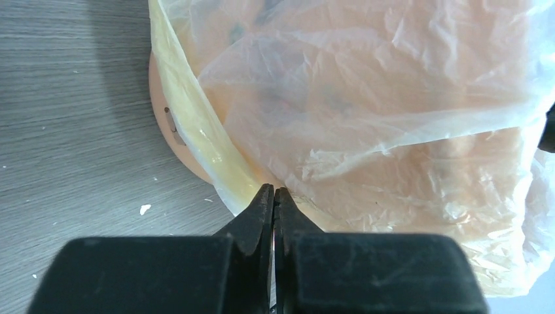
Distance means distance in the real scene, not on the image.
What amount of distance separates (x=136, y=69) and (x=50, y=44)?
5.7 centimetres

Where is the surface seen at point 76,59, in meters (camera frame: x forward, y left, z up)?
(0.204, 0.146, 0.073)

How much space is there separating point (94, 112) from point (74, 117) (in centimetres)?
1.4

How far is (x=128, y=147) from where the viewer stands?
9.22 inches

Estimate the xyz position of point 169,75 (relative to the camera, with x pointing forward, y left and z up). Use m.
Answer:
(0.147, 0.056, 0.043)

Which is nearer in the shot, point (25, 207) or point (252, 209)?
point (252, 209)

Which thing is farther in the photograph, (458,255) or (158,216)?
(158,216)

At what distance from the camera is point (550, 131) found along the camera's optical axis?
13.6 cm

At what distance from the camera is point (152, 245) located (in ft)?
0.110

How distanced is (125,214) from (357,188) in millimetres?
204

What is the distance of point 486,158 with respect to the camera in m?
0.090

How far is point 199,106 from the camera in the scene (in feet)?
0.481

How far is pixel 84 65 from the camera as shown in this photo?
20.8 centimetres

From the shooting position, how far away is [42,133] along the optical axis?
0.633ft

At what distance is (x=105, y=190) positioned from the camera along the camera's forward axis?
0.224 metres

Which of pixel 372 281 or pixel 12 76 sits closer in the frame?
pixel 372 281

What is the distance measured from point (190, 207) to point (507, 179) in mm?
253
